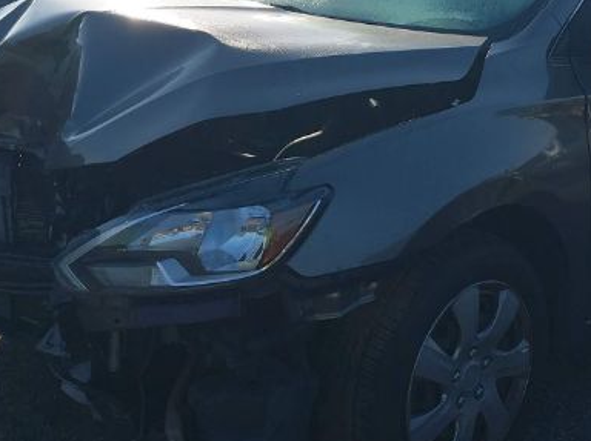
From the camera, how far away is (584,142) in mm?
3215

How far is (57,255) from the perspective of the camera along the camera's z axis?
2.87 m

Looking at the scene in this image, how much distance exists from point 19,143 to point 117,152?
446mm

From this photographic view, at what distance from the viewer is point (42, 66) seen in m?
3.19

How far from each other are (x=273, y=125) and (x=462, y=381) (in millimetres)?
886

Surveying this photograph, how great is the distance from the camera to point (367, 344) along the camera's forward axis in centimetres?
277

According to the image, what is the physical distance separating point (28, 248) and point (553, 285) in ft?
5.12

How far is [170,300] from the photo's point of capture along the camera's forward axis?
8.55 ft

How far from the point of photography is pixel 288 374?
2745mm

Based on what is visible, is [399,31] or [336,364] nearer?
[336,364]

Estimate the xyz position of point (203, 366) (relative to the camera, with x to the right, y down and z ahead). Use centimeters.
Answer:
(-23, 36, 279)

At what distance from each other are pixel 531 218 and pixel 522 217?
0.03m

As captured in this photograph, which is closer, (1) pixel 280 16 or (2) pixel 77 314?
(2) pixel 77 314

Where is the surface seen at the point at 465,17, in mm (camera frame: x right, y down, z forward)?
(537, -643, 3369)

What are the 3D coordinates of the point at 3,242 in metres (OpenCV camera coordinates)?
(-0.82, 0.06, 3.16)

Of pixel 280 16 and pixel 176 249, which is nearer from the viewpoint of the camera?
pixel 176 249

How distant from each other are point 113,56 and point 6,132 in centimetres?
42

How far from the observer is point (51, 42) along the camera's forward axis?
10.4 feet

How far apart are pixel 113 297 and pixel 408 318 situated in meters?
0.74

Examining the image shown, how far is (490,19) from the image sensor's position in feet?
10.9

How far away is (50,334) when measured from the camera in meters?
2.94
